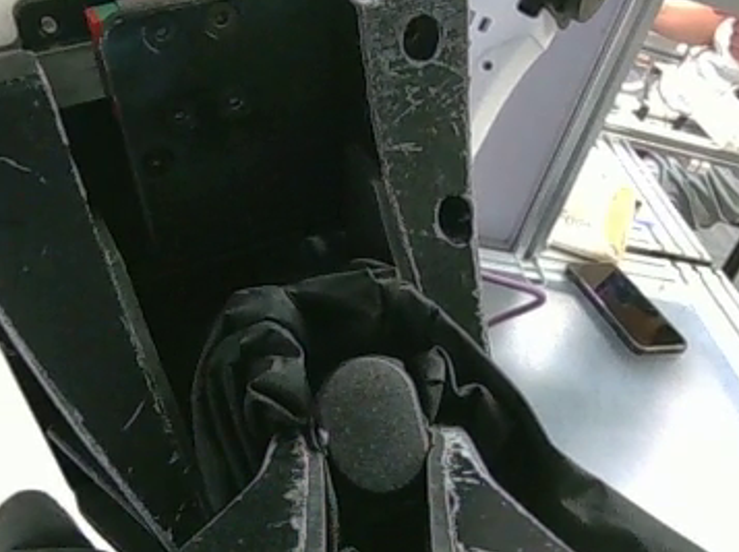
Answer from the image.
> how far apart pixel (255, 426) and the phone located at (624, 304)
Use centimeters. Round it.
81
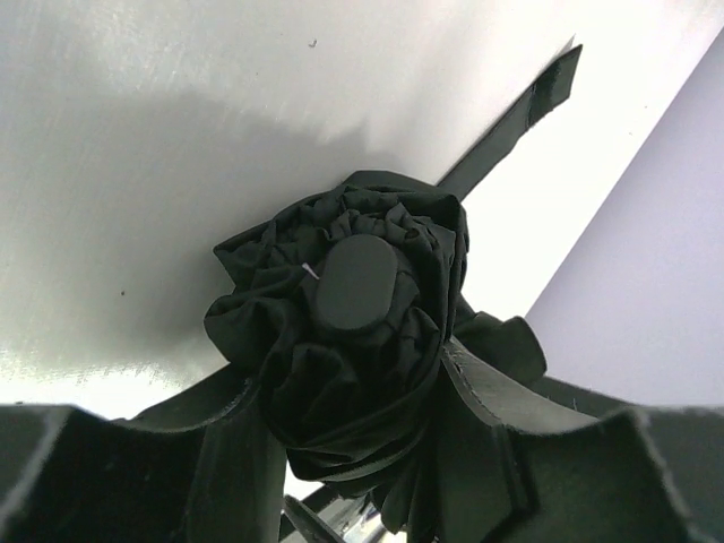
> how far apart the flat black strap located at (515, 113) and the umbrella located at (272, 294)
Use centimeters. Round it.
16
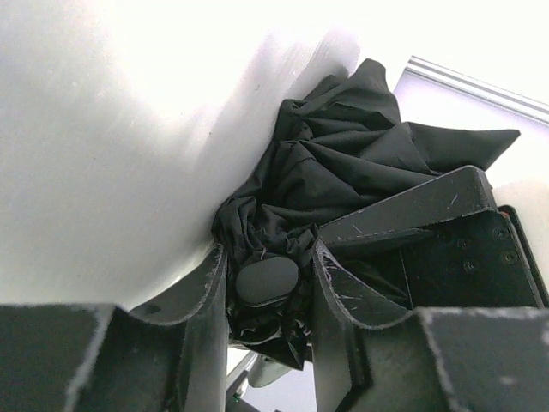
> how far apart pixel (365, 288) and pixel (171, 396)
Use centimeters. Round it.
5
